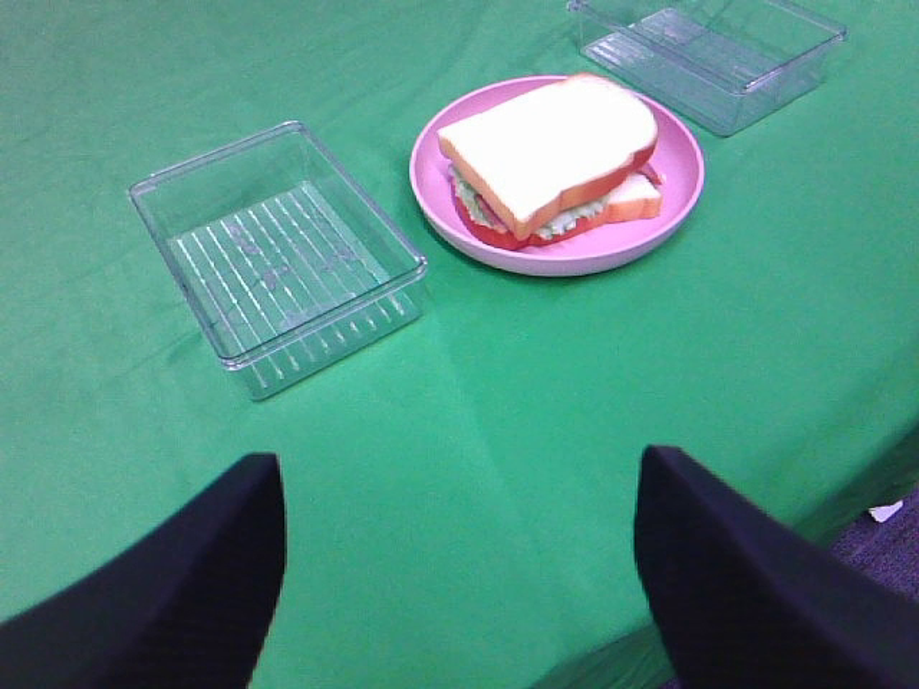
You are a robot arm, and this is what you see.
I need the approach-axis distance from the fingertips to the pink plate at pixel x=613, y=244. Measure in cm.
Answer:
Roughly 37.4 centimeters
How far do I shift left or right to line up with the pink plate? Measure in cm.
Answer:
Right by 11.5 centimeters
